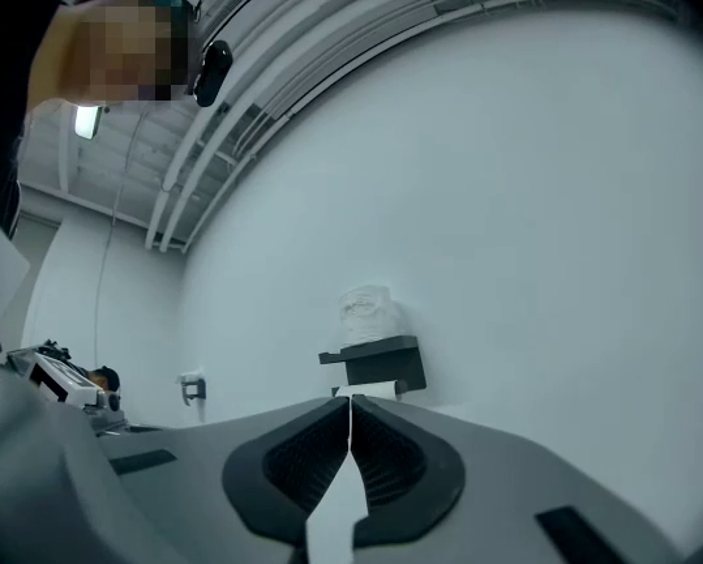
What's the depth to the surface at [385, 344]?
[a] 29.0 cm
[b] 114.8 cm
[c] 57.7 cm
a
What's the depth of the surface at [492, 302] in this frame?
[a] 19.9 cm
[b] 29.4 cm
b
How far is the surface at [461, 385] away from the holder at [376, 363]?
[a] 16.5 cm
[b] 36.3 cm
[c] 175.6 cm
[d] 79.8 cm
a
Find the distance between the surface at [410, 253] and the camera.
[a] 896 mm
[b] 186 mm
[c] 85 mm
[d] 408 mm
d
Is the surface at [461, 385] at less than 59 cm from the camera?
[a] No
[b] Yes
b
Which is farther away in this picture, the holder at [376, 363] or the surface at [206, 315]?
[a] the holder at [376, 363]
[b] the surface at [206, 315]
b
